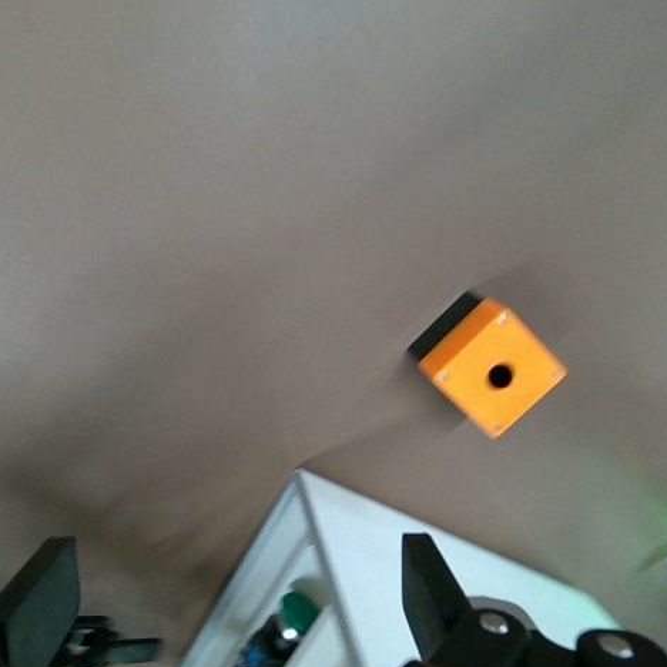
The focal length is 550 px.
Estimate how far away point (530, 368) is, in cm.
41.0
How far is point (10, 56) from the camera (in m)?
0.364
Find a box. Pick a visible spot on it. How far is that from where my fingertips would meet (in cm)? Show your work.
Where the fingertips would meet: at (239, 545), depth: about 16.4 cm
Box: at (489, 365), depth: about 40.5 cm
Forward = object depth - fingertip depth = 40.5 - 16.4 = 24.1 cm
Right of the fingertips: about 16.8 cm
Down from the fingertips: about -4.4 cm
Distance = sqrt(forward^2 + right^2 + down^2) = sqrt(24.1^2 + 16.8^2 + (-4.4)^2) = 29.7 cm
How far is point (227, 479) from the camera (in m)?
0.487
